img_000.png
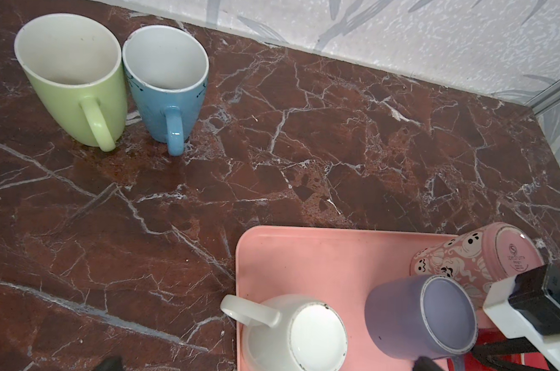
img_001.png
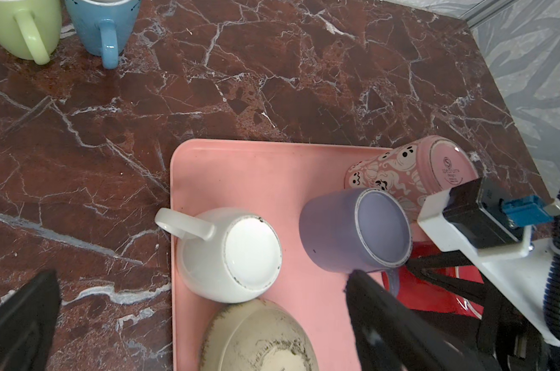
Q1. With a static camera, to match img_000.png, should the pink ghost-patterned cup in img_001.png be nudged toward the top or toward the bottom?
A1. toward the bottom

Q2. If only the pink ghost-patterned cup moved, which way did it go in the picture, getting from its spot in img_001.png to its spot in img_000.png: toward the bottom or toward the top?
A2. toward the bottom

